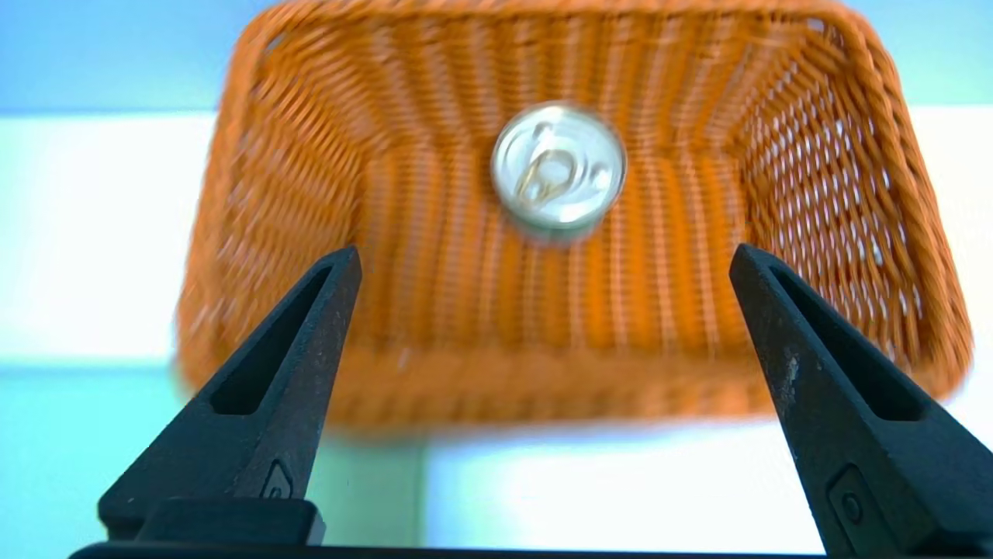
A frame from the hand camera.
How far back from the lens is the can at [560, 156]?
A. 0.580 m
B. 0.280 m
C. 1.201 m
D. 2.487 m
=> B
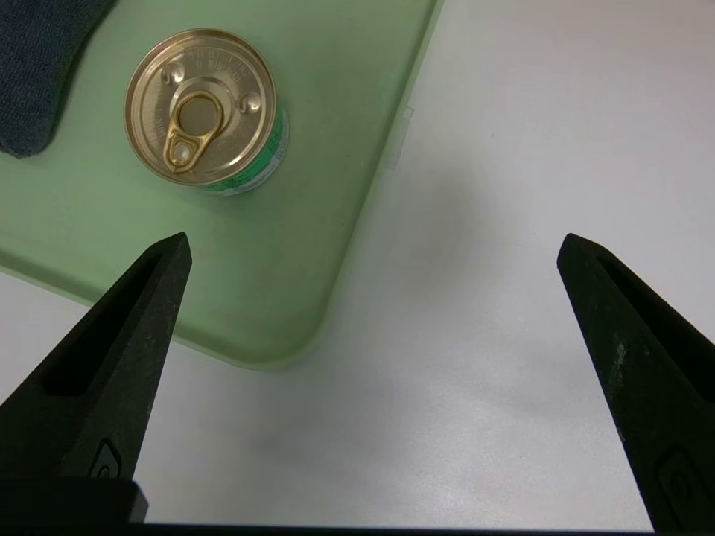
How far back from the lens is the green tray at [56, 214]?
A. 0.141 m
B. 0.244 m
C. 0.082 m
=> B
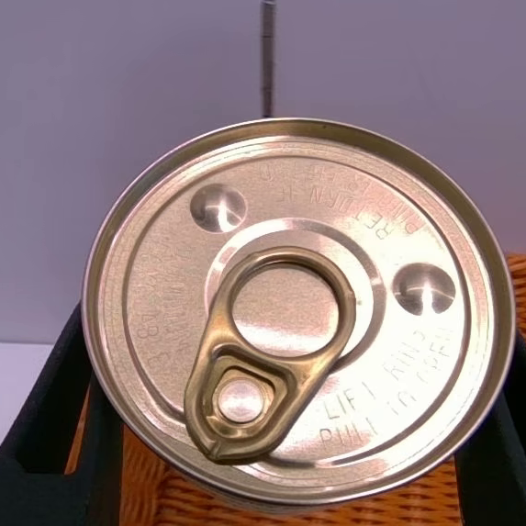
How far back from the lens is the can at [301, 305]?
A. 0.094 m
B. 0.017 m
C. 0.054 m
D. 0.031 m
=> A
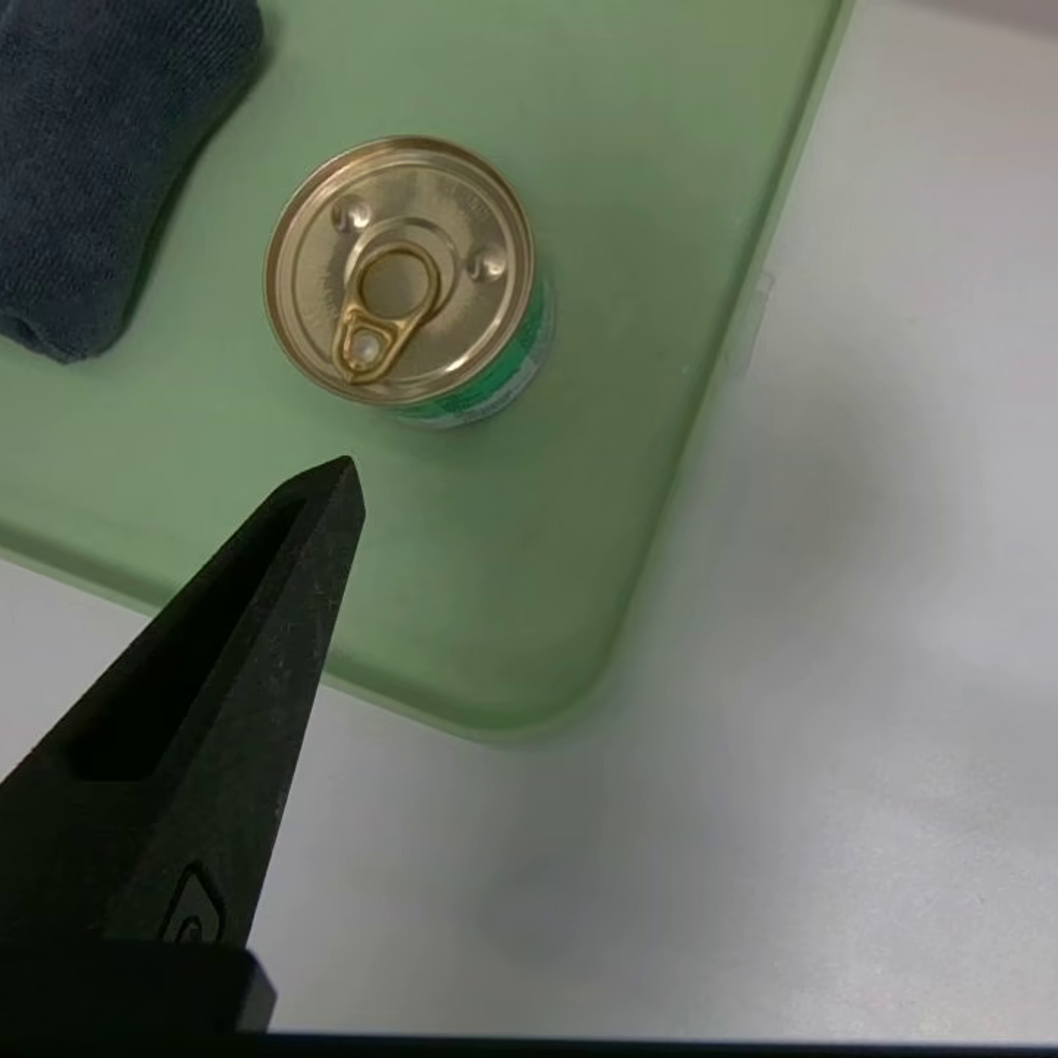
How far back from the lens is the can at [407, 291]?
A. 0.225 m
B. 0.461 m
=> A
